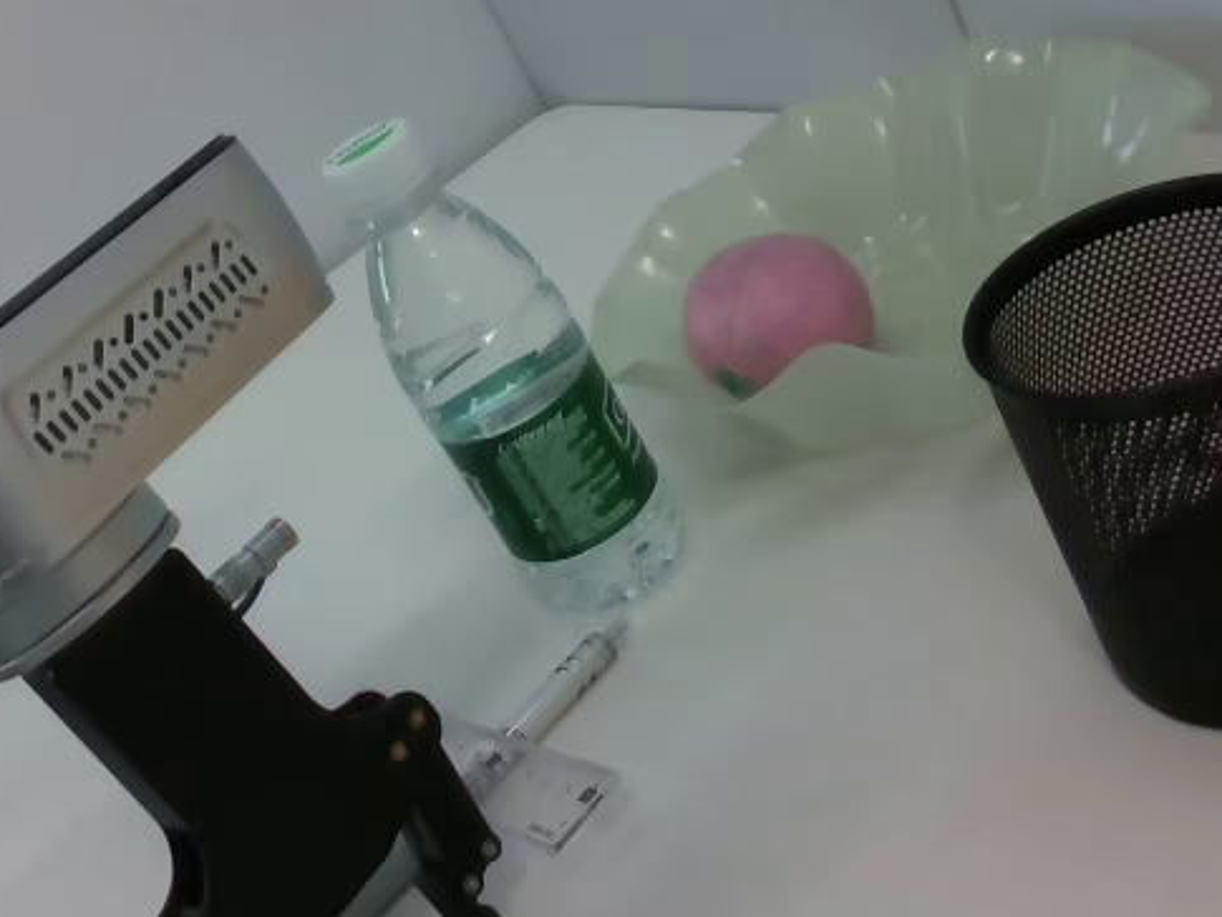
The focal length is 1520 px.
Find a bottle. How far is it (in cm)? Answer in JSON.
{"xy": [525, 411], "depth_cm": 48.6}
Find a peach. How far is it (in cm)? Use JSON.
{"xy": [782, 303], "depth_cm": 53.2}
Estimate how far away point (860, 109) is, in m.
0.629
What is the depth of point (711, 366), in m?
0.555
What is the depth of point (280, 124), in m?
0.951
